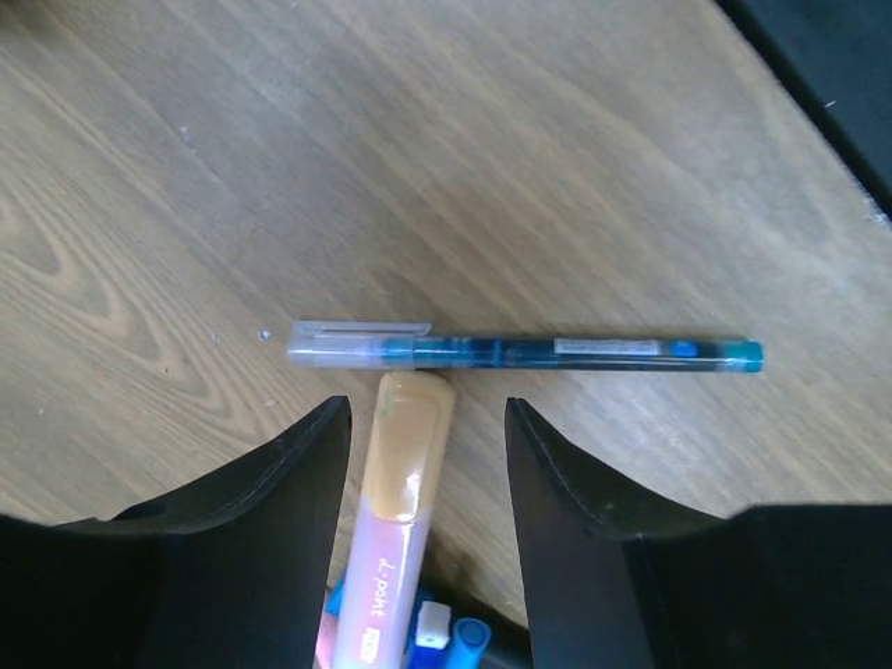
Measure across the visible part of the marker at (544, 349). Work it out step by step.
Actual size ≈ 14.2 cm
Endpoints: (290, 343), (763, 355)
Size in the image = √((763 - 290)² + (355 - 343)²) = 473 px
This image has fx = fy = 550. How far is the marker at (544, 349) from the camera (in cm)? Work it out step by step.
Distance from the camera = focal length × actual size / size in the image = 550 × 14.2 / 473 = 16.5 cm
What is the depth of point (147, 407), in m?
0.19
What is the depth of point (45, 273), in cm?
18.0
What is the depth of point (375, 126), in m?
0.15
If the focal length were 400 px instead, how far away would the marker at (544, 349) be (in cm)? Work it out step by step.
Distance from the camera = focal length × actual size / size in the image = 400 × 14.2 / 473 = 12.0 cm
